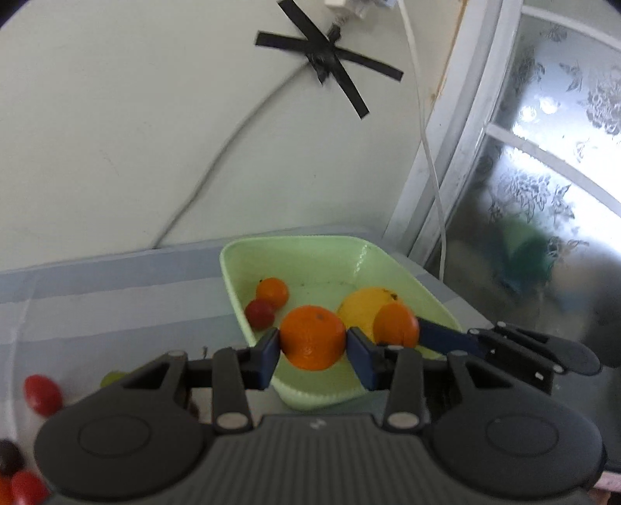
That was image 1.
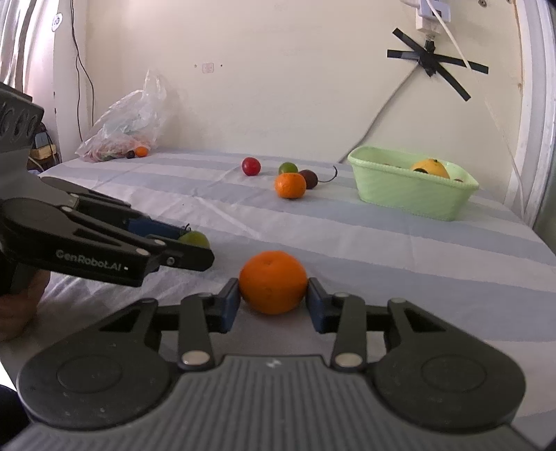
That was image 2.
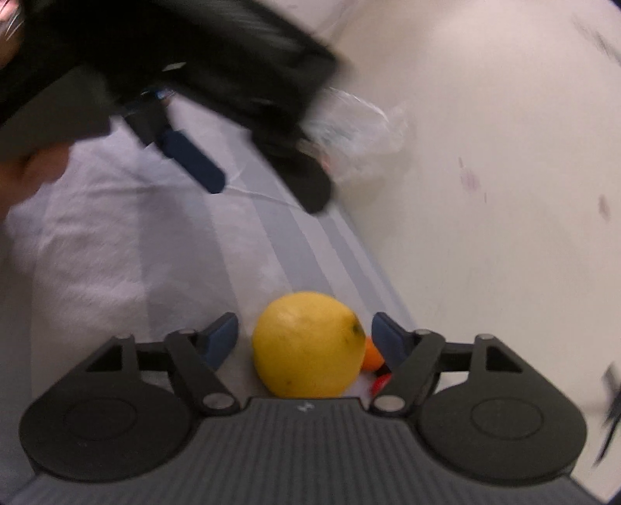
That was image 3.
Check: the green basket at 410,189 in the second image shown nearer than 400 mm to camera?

Yes.

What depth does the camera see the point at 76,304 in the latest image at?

Around 93 mm.

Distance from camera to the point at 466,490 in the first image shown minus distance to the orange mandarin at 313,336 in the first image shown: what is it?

Around -97 mm.

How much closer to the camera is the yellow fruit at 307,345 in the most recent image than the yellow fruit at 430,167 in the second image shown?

147 mm.

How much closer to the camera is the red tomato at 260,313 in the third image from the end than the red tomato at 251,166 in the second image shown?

159 mm.

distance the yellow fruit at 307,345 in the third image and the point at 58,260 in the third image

Around 122 mm.

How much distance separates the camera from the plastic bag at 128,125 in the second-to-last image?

Around 554 mm.

